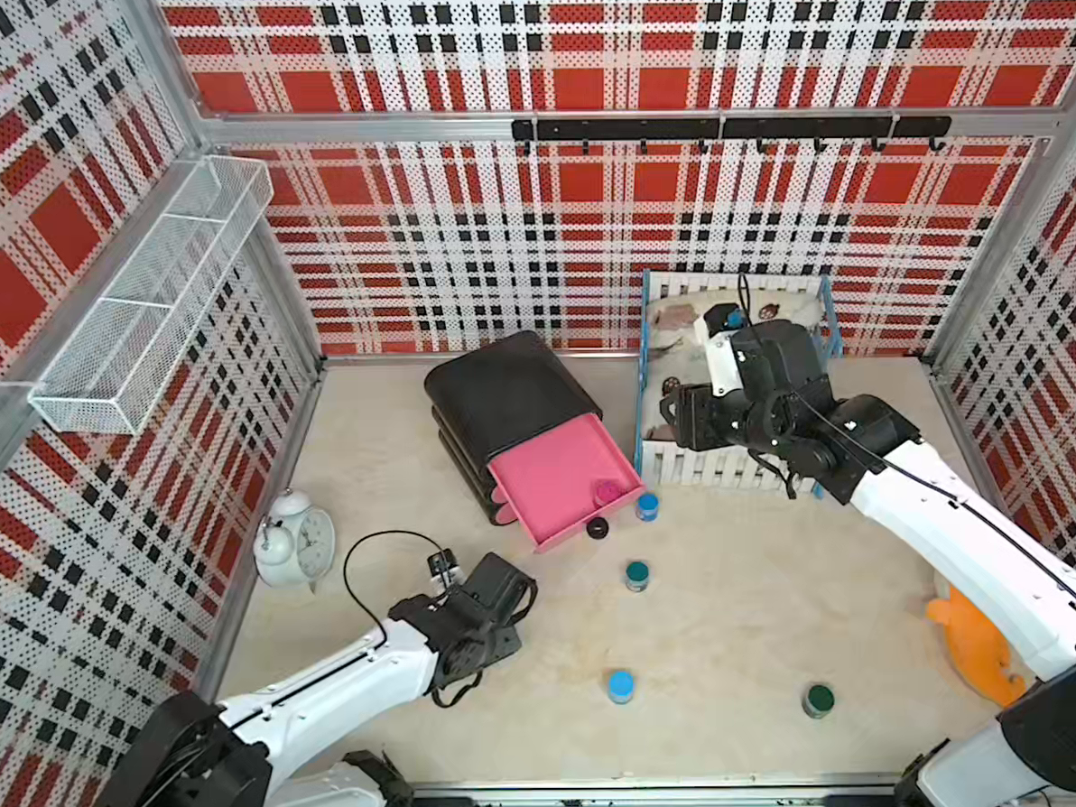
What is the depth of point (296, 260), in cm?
114.4
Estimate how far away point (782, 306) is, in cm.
104.0
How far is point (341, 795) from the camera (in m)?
0.59
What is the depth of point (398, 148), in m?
0.96
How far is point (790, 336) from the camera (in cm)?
55.8
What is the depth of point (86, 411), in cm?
67.6
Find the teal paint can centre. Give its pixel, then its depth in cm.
(636, 574), 94.1 cm
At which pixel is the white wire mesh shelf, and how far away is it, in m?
(106, 379), 0.697 m
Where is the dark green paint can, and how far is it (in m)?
(817, 702), 0.814 m
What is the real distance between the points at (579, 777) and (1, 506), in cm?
66.8
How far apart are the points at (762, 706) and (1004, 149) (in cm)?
85.9
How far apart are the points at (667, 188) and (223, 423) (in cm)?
76.8
